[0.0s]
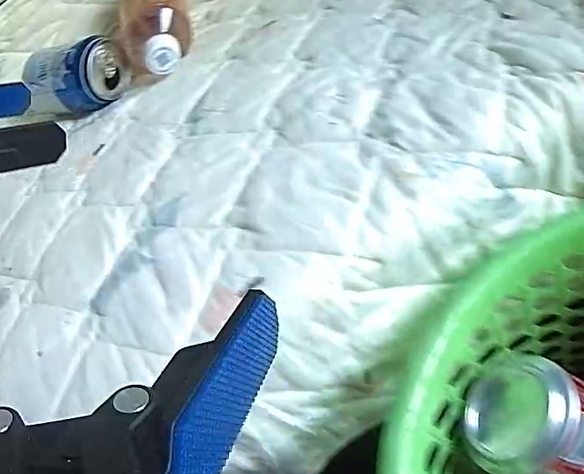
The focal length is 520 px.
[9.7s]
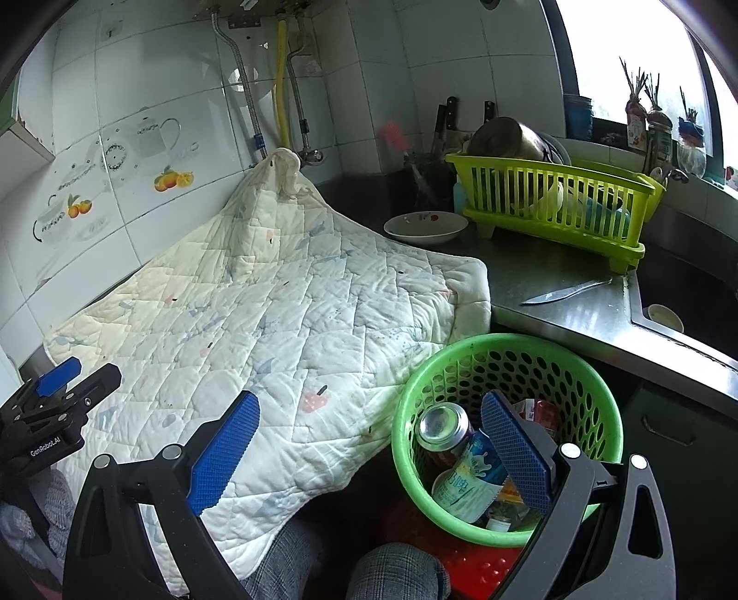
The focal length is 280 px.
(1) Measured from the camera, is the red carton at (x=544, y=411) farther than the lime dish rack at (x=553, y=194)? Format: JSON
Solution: {"result": false}
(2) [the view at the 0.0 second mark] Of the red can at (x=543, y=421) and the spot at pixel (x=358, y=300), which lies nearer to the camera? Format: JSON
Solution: {"result": "red can at (x=543, y=421)"}
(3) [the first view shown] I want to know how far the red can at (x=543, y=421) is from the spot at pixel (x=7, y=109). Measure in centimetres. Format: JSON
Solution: {"result_cm": 32.4}
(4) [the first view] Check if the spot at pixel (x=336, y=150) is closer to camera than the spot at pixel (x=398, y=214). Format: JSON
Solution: {"result": false}
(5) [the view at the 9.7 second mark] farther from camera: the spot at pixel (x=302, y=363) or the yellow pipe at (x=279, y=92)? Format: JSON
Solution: {"result": "yellow pipe at (x=279, y=92)"}
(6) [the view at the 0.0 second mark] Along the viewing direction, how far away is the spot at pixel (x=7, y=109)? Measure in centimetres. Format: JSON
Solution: {"result_cm": 26.3}
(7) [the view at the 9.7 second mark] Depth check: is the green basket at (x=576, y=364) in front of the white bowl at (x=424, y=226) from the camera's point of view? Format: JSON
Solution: {"result": true}
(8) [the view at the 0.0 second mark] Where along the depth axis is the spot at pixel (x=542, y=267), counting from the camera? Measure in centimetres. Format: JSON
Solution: {"result_cm": 24.5}
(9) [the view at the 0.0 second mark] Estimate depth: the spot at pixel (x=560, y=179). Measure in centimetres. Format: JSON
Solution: {"result_cm": 25.6}
